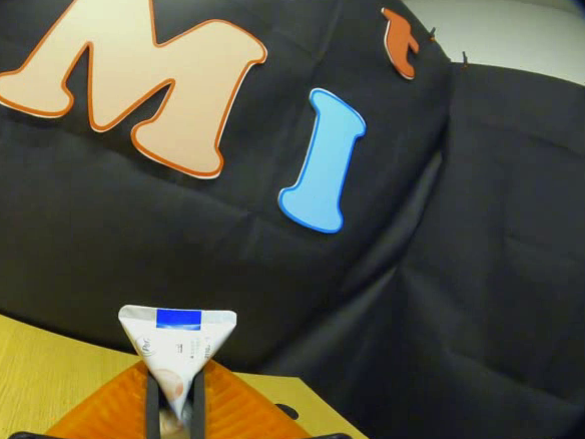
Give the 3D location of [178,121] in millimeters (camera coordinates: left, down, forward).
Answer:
(148, -155, 402)

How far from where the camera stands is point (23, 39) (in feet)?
0.80

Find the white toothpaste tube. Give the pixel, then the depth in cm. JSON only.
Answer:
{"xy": [178, 338], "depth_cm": 11.4}

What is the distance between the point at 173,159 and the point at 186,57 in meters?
0.17

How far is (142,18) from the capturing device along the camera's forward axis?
337 mm

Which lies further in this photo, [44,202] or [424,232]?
[424,232]

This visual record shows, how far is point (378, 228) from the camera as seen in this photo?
72.4 centimetres

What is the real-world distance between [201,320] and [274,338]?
1.773ft

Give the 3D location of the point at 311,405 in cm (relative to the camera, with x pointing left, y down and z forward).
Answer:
(-6.8, 40.1, 53.3)

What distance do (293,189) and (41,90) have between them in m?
0.42

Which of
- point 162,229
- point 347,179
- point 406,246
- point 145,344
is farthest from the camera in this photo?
point 406,246

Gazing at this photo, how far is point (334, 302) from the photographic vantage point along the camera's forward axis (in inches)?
27.53

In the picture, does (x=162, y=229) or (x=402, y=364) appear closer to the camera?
(x=162, y=229)

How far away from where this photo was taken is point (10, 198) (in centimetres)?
28.9

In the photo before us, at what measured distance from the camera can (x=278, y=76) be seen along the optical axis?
488 mm

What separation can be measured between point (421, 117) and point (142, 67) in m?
0.69

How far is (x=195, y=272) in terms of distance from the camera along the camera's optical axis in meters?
0.47

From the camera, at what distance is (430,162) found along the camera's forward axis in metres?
0.82
